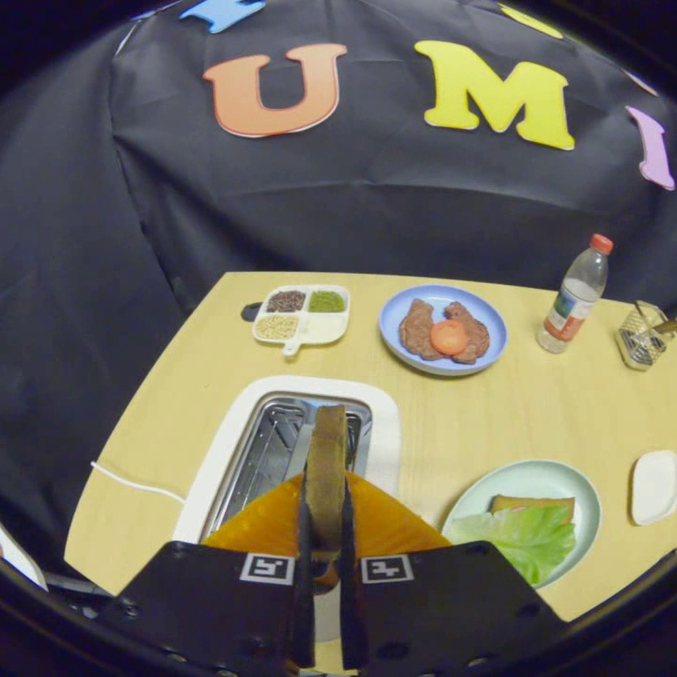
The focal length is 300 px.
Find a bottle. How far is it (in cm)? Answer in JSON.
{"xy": [574, 299], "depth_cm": 33.7}
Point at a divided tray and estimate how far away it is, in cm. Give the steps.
Position in the image: (332, 328)
Edges: (254, 320), (348, 320)
Size in the image = 348 - 254 = 94 px
Physical size ≈ 15.6 cm
Distance from the camera = focal length · physical size / size in the image = 300 · 15.6 / 94 = 49.8 cm
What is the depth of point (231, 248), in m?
0.703
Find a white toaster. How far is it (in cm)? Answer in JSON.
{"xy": [233, 442], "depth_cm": 18.8}
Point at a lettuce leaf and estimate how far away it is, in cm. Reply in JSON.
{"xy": [520, 539], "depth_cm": 19.2}
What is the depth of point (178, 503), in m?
0.281
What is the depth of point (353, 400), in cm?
20.8
